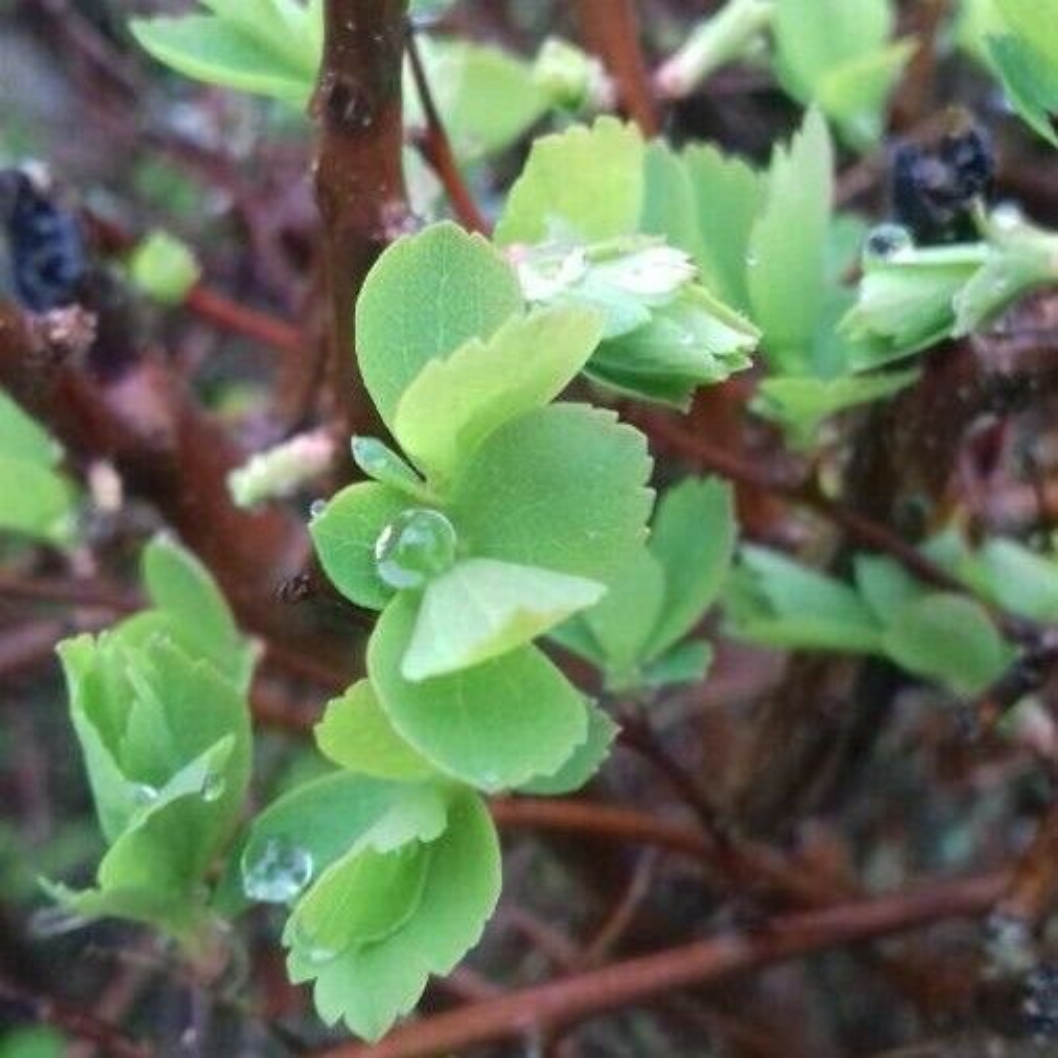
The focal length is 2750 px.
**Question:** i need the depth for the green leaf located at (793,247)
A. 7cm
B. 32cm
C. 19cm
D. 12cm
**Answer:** C

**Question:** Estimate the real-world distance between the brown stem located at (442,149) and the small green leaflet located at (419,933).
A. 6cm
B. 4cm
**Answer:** A

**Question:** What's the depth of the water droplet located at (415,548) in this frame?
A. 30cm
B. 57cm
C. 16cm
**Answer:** C

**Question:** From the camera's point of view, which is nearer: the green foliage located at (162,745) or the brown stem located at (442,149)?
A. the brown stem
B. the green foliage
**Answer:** B

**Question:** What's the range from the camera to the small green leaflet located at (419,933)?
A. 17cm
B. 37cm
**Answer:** A

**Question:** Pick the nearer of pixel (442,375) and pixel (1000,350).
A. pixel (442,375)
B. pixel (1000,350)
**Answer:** A

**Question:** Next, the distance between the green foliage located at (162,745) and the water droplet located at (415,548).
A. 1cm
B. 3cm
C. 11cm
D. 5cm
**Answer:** B

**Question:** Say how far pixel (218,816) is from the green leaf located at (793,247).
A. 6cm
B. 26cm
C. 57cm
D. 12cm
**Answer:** A

